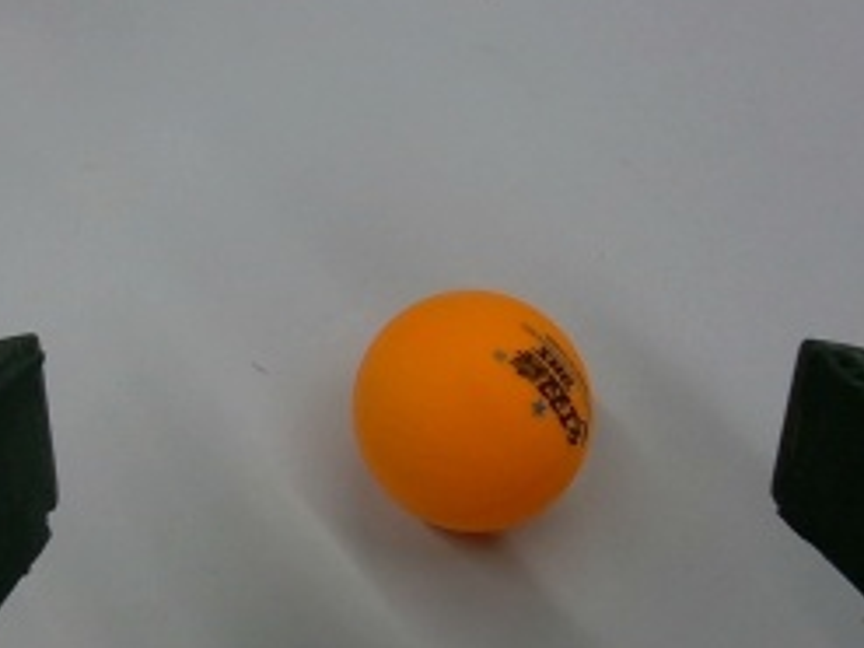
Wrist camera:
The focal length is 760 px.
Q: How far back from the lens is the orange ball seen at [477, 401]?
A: It's roughly 11.0 cm from the lens.
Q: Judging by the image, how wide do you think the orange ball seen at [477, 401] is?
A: Close to 3.7 cm.
